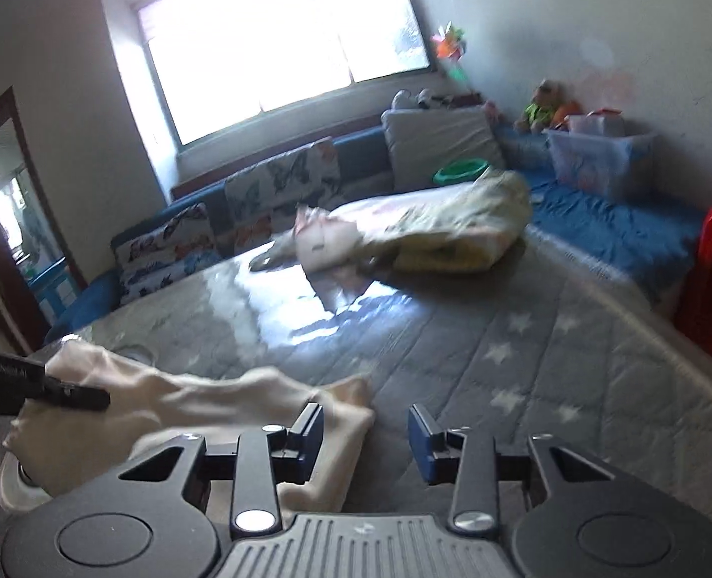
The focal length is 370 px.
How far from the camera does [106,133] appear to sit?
66.69 inches

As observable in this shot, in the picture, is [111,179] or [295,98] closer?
[111,179]

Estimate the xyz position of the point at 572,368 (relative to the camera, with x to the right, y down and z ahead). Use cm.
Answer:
(14.5, 5.0, 21.5)

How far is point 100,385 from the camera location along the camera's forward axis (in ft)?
0.701

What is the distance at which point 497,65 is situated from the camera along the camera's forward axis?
1.826 m

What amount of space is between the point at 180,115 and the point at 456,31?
2036mm

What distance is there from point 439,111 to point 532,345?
1954mm

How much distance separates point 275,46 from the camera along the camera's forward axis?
236.0 centimetres

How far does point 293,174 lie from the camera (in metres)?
1.821

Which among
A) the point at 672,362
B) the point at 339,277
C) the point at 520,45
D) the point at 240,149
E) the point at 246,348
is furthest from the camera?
the point at 240,149

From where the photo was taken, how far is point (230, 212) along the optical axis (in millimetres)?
1870

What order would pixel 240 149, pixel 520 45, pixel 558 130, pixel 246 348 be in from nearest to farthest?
pixel 246 348, pixel 558 130, pixel 520 45, pixel 240 149

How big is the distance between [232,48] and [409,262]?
2829 mm

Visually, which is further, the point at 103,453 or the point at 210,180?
the point at 210,180

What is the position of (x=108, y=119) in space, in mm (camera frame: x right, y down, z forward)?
(-1444, -1029, 1663)

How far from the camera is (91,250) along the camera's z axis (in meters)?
1.911

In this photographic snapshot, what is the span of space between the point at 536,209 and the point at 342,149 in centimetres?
109.0

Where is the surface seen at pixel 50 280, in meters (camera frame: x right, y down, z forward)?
(-2.943, -0.164, 2.690)

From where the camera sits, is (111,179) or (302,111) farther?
(302,111)

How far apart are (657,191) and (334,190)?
1515 mm

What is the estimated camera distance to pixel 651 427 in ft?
0.499

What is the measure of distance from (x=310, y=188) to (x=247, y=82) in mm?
1367

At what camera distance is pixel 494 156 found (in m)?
1.757
